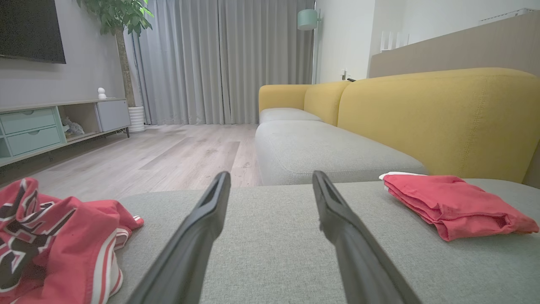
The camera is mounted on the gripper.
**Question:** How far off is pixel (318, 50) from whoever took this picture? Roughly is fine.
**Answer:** 125 inches

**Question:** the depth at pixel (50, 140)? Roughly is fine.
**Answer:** 63 inches

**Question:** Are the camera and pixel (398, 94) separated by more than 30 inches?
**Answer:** yes

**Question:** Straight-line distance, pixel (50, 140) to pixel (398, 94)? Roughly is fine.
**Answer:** 98 inches

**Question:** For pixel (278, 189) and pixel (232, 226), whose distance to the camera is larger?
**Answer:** pixel (278, 189)

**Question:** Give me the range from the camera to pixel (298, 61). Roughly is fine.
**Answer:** 139 inches

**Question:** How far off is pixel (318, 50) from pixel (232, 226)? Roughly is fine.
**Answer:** 137 inches

